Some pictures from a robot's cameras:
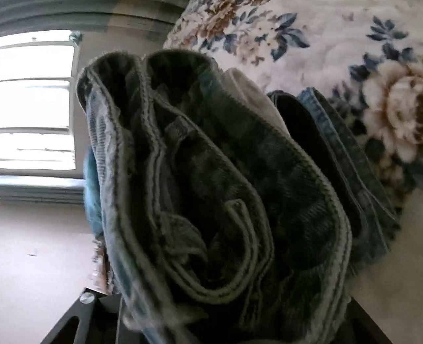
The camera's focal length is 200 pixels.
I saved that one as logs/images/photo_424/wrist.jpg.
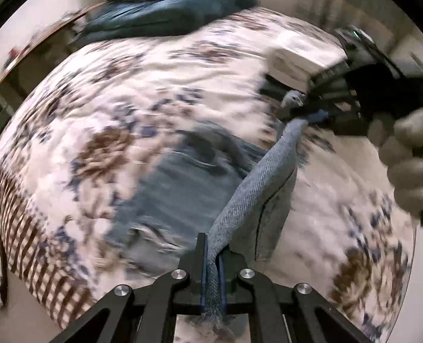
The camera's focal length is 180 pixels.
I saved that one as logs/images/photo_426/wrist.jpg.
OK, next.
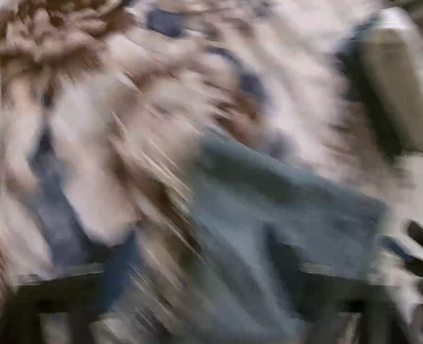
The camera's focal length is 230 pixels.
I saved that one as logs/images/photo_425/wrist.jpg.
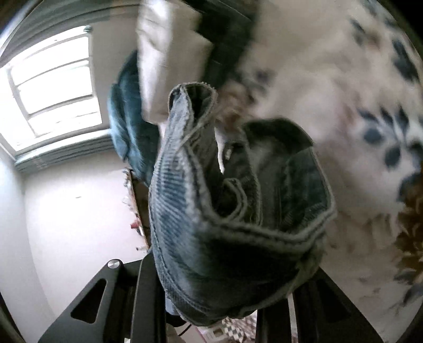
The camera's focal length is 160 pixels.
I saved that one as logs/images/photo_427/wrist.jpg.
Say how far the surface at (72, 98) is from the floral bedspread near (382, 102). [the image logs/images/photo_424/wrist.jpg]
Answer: 1.57m
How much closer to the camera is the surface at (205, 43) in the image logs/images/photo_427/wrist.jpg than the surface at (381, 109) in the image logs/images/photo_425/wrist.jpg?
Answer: 0.07m
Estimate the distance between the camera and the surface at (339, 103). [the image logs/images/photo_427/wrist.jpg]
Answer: 0.11m
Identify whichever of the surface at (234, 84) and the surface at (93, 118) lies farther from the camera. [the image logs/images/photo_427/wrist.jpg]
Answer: the surface at (93, 118)
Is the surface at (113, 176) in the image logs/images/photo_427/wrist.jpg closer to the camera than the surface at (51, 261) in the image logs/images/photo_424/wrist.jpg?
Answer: no
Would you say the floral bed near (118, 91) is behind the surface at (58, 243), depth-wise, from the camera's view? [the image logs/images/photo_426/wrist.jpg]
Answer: yes
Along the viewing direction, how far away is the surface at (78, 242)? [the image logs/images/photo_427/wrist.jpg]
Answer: 1.54m
